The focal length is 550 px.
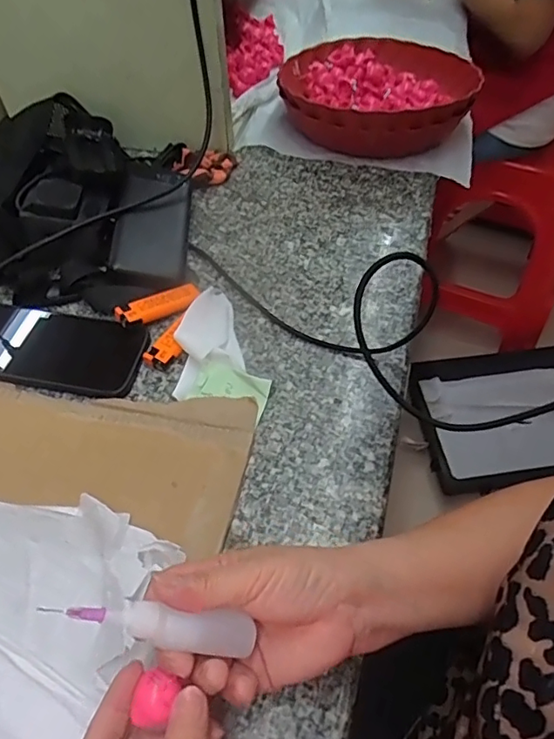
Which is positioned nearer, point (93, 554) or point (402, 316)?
point (93, 554)

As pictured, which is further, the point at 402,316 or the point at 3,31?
the point at 3,31

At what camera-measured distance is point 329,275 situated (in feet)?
1.837

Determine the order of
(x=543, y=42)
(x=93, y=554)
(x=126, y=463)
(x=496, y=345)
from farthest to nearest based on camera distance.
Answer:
(x=496, y=345)
(x=543, y=42)
(x=126, y=463)
(x=93, y=554)

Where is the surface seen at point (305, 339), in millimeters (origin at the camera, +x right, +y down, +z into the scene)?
(26, -27, 507)

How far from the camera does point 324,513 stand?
40.6 centimetres

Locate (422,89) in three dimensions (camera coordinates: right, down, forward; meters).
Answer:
(0.197, -0.378, 0.739)

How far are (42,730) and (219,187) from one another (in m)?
0.547

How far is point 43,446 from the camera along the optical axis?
0.437m

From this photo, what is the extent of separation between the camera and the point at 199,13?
564 millimetres

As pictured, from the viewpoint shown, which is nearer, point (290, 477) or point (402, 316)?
point (290, 477)

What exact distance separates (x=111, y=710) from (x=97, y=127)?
1.905 feet

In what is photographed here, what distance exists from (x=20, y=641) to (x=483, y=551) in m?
0.292

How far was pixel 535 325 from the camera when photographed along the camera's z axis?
1381 millimetres

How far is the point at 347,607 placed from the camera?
29.7 cm

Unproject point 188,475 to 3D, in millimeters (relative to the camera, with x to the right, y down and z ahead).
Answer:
(-68, 81, 417)

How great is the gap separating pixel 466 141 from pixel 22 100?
578mm

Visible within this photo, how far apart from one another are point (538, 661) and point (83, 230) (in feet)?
1.669

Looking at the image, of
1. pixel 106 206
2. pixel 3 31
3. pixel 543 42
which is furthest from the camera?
pixel 543 42

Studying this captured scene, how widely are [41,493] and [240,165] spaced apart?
18.04 inches

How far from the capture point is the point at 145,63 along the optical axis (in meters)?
0.624

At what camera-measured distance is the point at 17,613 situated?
349 mm

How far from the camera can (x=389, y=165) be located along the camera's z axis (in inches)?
26.55
